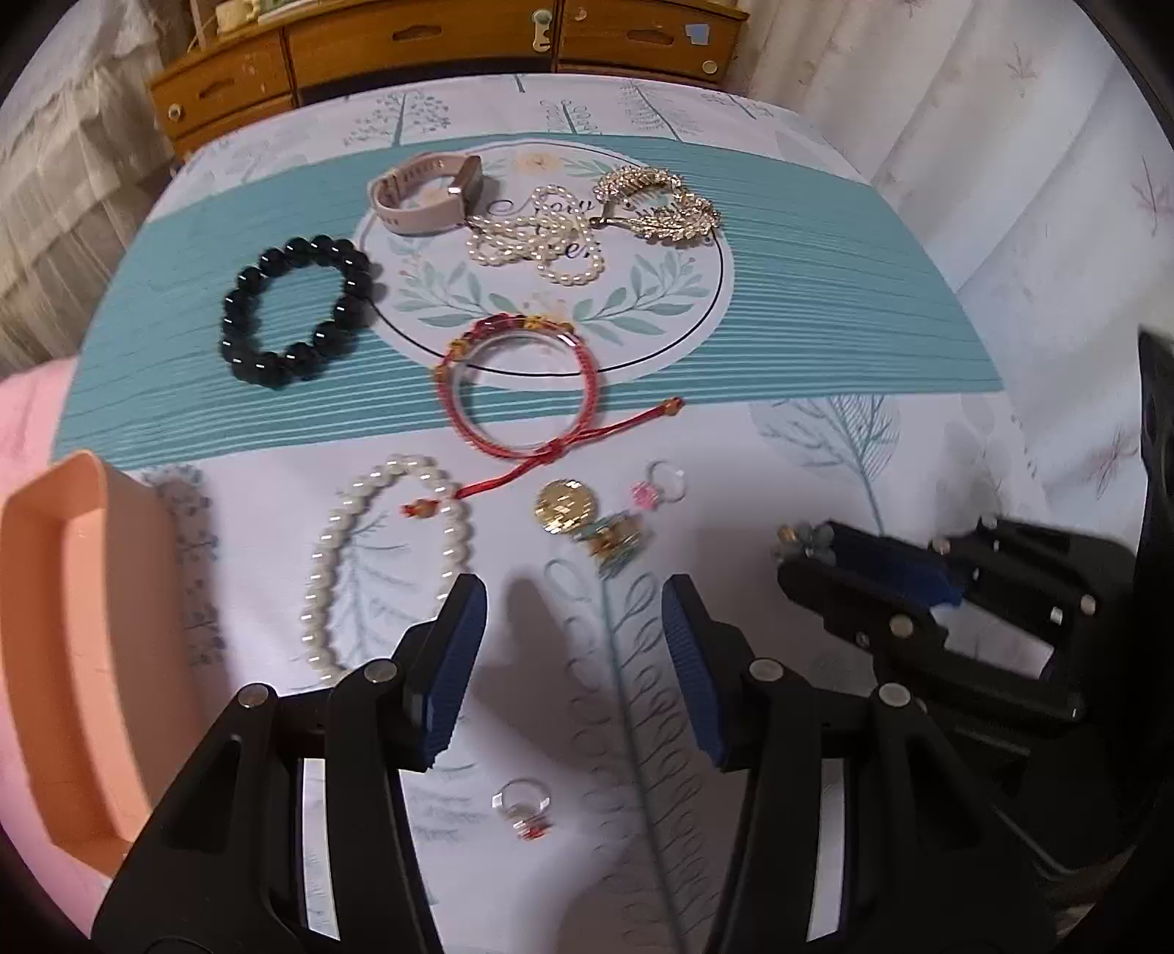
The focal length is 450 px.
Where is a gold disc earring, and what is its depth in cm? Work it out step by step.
Location: (565, 507)
Edges: (537, 518), (592, 492)
Size in pixels = √((592 − 537)² + (518 − 492)²) = 61 px
Real size ≈ 2.1 cm
Distance from the camera = focal length × real size / size in pixels = 450 × 2.1 / 61 = 15.5 cm
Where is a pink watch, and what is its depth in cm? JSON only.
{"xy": [425, 191], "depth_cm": 21.9}
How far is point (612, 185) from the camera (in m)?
0.23
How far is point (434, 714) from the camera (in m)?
0.07
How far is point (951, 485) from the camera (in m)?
0.18
